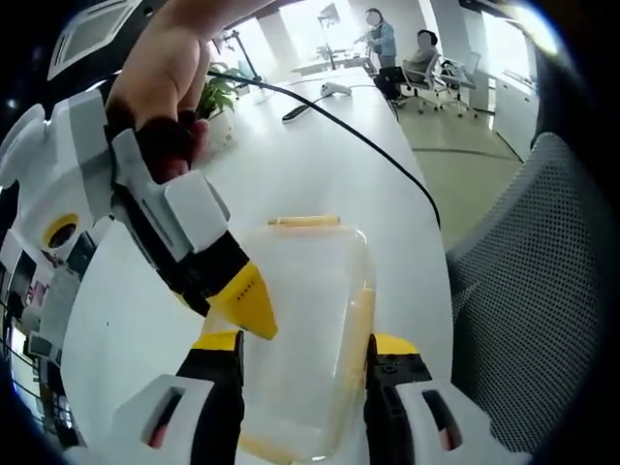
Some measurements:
Is the distance from the camera to the potted plant near (x=218, y=97) greater than the distance to the white table near (x=320, y=164)? Answer yes or no.
Yes.
Find the distance between pixel (x=468, y=169) and the camera.
Its depth is about 54.7 inches.
Could you estimate how far pixel (x=443, y=312) is from the camera?
It's about 6.1 inches away.
How far away from the viewer does pixel (x=263, y=114) sit?
That's 27.5 inches.
i need the depth for pixel (x=147, y=170)
Approximately 2.4 inches.
